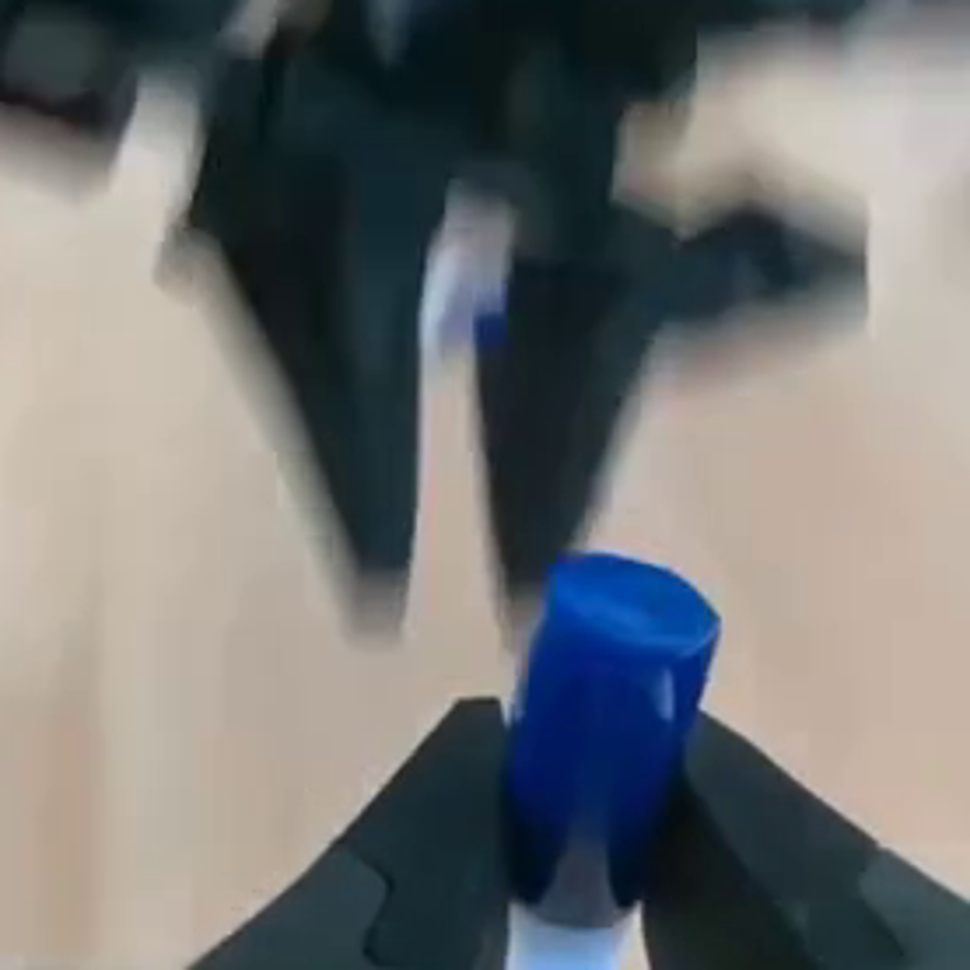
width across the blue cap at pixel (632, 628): 0.5 in
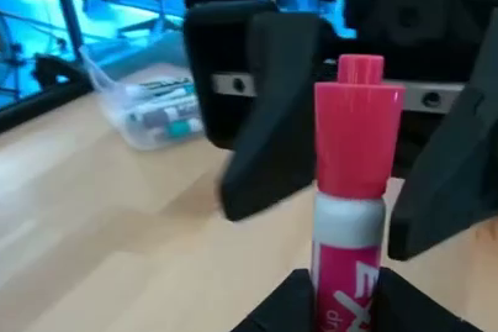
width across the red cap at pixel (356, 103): 0.7 in
